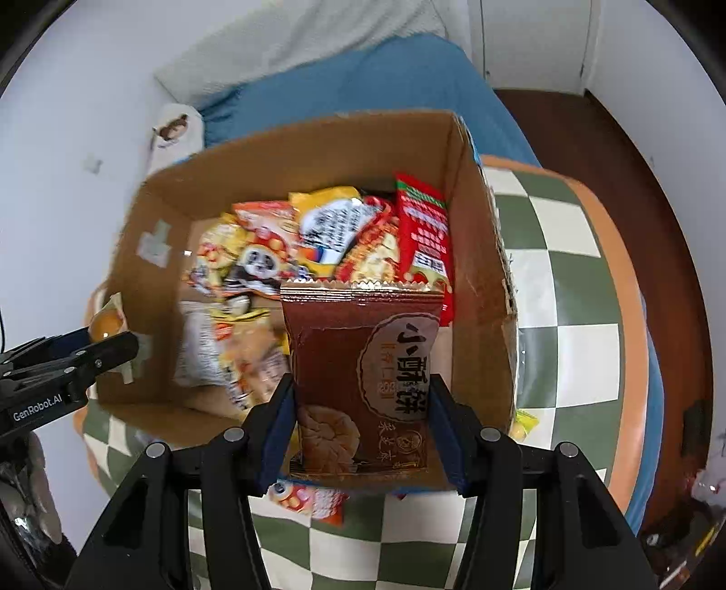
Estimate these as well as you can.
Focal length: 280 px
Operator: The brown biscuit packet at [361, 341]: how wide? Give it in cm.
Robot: It measures about 5.5 centimetres.
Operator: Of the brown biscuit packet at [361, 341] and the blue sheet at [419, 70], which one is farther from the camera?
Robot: That would be the blue sheet.
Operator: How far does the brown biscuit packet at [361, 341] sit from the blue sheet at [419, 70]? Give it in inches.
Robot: My estimate is 47.6 inches.
